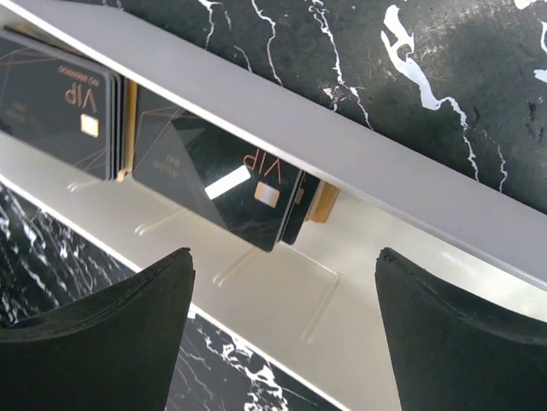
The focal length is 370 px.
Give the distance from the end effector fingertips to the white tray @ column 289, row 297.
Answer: 0.067 metres.
